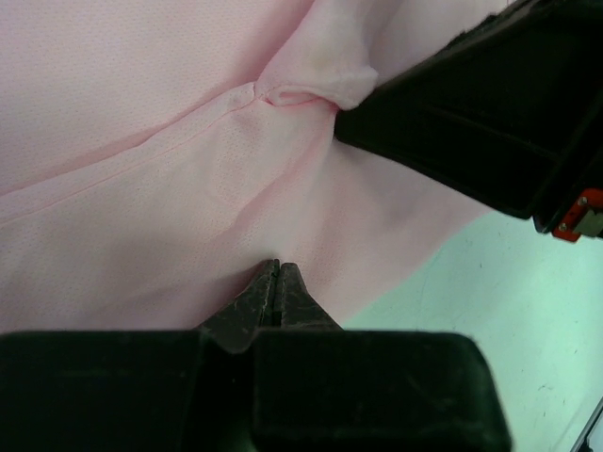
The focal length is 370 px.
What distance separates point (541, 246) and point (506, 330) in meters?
0.078

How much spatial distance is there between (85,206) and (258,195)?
0.060 m

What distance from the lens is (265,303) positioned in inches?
3.87

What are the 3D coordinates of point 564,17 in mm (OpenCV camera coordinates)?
(76, -59, 102)

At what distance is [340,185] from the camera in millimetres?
168

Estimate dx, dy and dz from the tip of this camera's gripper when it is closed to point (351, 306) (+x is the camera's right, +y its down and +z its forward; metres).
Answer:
(0.033, 0.021, 0.031)

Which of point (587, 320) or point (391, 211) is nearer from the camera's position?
point (391, 211)

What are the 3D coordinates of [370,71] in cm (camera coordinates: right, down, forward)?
(3.2, -6.7, 15.6)

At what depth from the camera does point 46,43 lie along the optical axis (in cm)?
9.9

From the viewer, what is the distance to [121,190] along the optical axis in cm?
11.4

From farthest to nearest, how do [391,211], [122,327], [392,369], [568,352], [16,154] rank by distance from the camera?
[568,352] > [391,211] > [122,327] > [16,154] > [392,369]

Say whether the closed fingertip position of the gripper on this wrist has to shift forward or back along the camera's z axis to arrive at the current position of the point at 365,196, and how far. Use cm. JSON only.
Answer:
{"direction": "forward", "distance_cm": 2.8}

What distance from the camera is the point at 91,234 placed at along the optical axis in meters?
0.112

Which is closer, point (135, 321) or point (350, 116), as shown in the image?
point (135, 321)

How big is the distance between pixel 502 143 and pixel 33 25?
0.484 feet

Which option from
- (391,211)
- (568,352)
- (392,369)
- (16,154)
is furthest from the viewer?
(568,352)

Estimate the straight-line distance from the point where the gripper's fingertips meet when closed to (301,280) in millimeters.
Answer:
30

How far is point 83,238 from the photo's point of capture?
0.362 ft

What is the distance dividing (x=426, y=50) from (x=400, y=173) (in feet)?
0.212

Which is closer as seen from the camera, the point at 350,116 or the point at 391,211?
the point at 350,116

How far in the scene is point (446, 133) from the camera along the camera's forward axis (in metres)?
0.136

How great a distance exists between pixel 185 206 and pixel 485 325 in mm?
238

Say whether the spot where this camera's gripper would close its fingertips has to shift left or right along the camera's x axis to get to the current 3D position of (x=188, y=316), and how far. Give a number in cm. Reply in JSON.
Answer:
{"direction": "left", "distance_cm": 3.3}

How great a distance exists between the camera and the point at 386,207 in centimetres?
18.6

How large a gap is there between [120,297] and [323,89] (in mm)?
106

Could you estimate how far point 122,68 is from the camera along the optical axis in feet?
0.363

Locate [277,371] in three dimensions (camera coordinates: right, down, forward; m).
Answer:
(-0.002, 0.013, 0.033)
